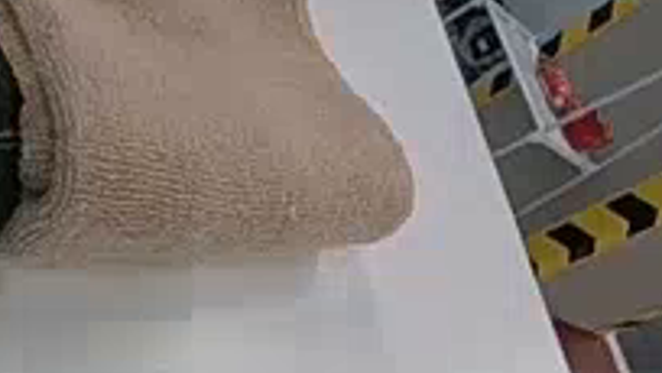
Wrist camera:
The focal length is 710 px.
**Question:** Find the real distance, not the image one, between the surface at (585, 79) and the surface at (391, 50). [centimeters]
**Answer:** about 196.3 centimeters

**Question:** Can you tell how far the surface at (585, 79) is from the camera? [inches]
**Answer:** about 90.1 inches

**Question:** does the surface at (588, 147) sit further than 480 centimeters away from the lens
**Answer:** no

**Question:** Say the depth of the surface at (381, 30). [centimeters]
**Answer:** about 50.2 centimeters

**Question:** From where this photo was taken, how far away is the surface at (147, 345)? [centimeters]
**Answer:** about 22.6 centimeters

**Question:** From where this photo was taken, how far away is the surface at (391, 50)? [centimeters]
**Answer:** about 49.6 centimeters

